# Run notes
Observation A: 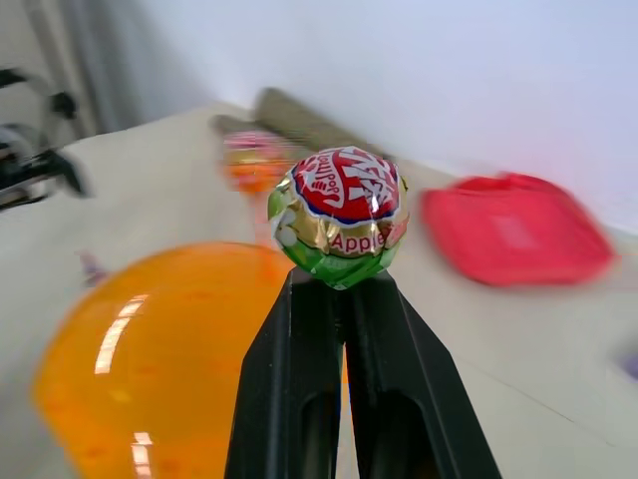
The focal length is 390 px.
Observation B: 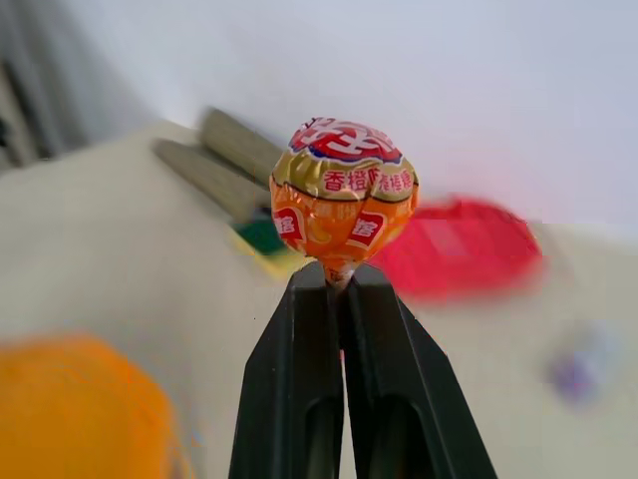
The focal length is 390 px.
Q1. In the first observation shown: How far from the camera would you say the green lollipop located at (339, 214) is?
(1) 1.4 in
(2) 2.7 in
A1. (2) 2.7 in

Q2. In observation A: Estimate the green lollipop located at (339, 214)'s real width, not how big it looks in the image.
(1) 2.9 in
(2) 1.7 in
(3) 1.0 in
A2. (3) 1.0 in

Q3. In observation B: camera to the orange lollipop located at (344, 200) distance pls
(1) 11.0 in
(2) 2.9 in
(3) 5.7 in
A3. (2) 2.9 in

